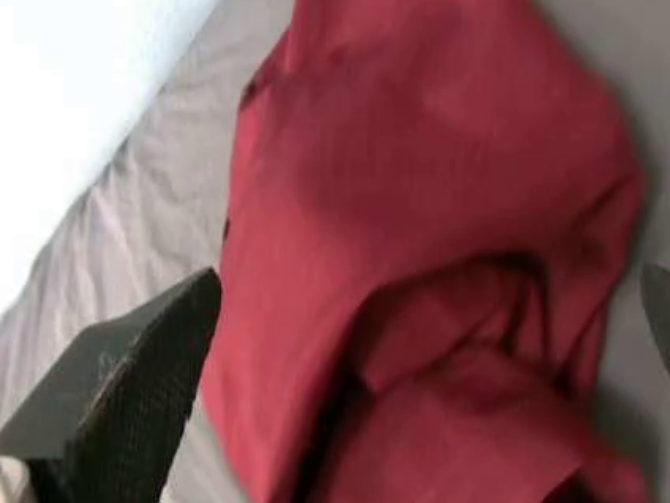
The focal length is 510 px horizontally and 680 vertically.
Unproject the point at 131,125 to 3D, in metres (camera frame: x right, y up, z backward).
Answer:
(-0.274, 0.127, -0.737)

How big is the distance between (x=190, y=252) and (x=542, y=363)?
376mm

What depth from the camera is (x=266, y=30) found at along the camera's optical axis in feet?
1.60

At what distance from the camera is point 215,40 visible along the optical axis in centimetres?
56.8

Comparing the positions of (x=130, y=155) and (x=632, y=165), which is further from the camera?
(x=130, y=155)

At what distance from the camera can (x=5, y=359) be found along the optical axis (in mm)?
964

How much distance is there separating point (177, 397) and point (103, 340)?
0.02m

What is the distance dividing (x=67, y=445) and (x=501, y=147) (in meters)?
0.20

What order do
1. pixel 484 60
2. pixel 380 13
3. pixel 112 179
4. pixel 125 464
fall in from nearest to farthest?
pixel 125 464 → pixel 484 60 → pixel 380 13 → pixel 112 179

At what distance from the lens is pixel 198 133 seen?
0.55 m

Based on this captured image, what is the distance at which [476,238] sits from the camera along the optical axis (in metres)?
0.22

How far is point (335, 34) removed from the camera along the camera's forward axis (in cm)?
36.0

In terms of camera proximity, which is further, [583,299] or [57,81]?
[57,81]

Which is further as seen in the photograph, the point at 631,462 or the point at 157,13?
the point at 157,13

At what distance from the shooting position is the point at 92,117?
2.372ft

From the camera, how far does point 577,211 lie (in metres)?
0.21

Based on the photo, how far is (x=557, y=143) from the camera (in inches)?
8.48

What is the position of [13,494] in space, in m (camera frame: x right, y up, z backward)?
(-0.041, -0.023, -0.068)

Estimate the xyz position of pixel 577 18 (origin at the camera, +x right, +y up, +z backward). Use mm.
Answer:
(115, 83, -236)

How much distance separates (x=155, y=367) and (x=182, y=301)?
0.046 feet

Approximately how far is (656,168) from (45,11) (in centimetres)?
61.9

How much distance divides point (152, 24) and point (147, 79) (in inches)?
2.86

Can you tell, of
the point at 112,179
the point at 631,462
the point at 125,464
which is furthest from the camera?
the point at 112,179
